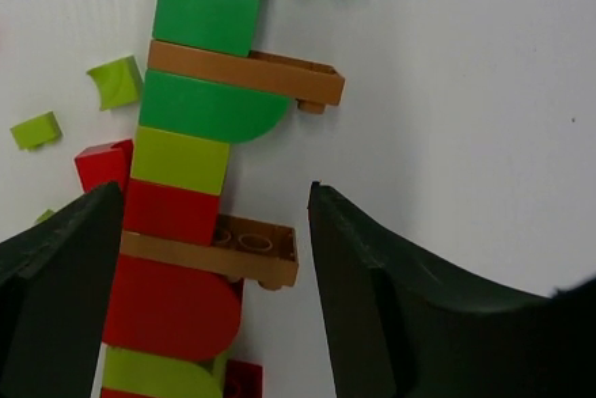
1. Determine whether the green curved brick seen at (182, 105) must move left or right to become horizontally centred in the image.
Right
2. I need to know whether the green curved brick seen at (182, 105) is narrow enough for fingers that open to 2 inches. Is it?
Yes
